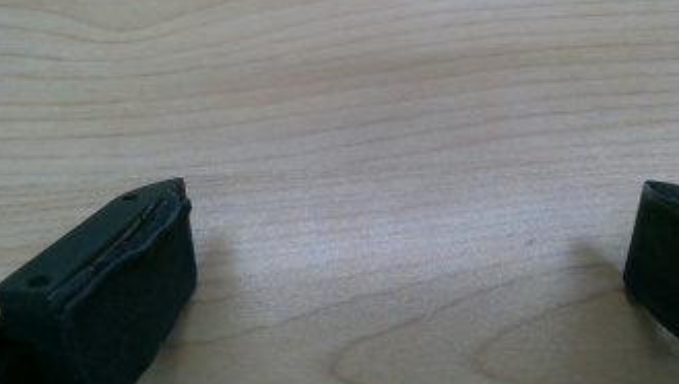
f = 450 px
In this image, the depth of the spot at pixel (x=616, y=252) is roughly 9.8 centimetres.
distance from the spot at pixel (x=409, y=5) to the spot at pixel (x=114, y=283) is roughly 11.2 centimetres
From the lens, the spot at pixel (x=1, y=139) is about 12.2 centimetres away.
